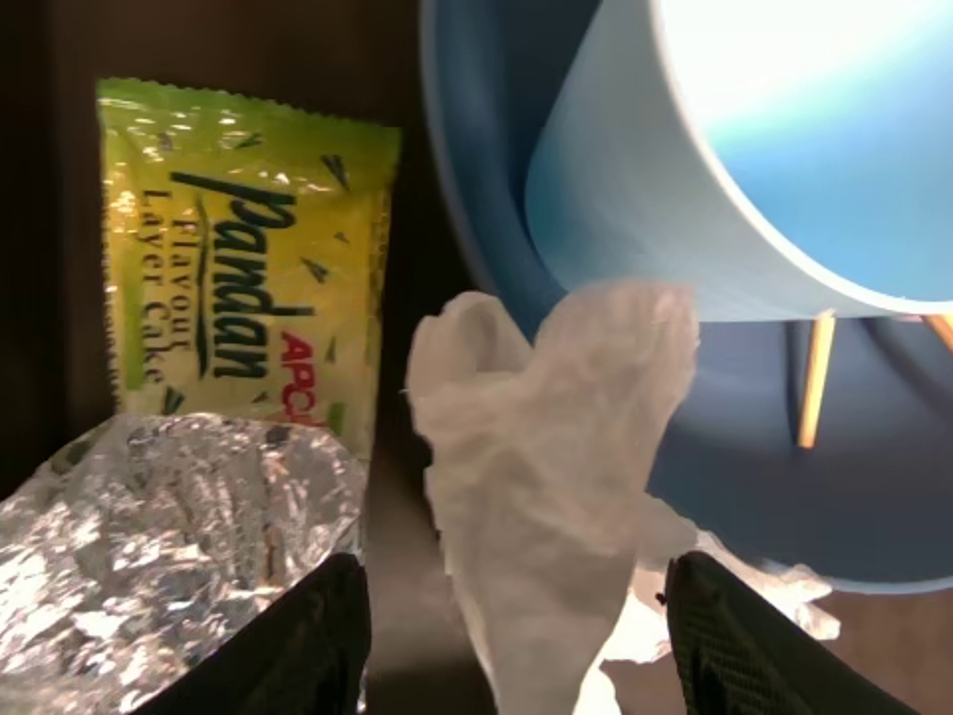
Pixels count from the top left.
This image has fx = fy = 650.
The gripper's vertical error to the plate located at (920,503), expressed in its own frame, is 2.6 cm down.
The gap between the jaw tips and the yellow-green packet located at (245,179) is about 9.4 cm.
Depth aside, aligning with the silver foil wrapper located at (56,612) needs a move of 8.2 cm left and 2.1 cm down.
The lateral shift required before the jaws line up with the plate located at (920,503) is 9.8 cm right.
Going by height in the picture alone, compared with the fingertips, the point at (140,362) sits higher.
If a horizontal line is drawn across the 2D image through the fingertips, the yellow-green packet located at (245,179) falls above it.
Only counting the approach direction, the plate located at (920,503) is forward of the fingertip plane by 5.1 cm.
